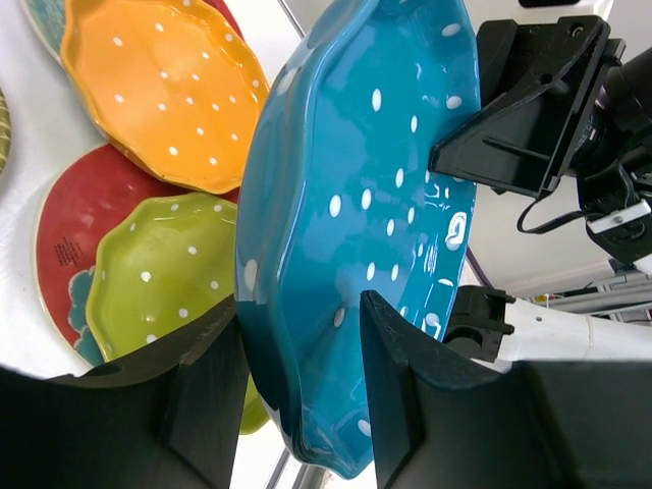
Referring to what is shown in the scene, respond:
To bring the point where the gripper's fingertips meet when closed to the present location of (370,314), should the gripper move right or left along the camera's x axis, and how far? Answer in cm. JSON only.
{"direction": "right", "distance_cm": 2.0}

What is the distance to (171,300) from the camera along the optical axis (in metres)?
0.296

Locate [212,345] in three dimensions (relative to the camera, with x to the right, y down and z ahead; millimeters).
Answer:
(-25, 22, 93)

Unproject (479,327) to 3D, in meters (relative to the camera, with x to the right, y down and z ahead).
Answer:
(0.178, 0.086, 0.447)

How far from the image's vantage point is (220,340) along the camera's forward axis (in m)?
0.100

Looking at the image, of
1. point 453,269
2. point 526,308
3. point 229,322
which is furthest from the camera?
point 526,308

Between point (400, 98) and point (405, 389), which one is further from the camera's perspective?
point (400, 98)

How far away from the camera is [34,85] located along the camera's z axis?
28.9cm

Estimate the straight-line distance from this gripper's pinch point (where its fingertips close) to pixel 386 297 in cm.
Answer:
6.4

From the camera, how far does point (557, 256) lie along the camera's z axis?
0.749 metres

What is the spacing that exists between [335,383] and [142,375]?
0.106 metres

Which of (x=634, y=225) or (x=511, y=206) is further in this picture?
(x=511, y=206)

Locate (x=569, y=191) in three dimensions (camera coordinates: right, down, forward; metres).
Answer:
(0.419, -0.101, 0.666)

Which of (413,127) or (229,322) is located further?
(413,127)

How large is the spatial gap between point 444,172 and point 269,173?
0.445ft

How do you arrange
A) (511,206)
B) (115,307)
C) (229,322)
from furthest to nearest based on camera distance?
1. (511,206)
2. (115,307)
3. (229,322)

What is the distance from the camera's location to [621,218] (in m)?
0.296

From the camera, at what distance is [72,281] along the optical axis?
25.6cm

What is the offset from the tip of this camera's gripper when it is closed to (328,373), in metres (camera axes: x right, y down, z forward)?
(0.008, 0.031, 0.008)

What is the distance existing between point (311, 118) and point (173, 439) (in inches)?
2.93

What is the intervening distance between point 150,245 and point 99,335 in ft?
0.269

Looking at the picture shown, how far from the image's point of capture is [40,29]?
0.281m

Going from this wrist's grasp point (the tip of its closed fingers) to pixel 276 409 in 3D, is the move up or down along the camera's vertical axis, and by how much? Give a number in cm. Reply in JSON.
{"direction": "down", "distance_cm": 2.8}

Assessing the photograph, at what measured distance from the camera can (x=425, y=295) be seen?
0.771ft

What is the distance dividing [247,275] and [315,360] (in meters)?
0.059

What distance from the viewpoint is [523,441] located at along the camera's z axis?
0.121 ft

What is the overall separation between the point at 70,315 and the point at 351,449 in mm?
196
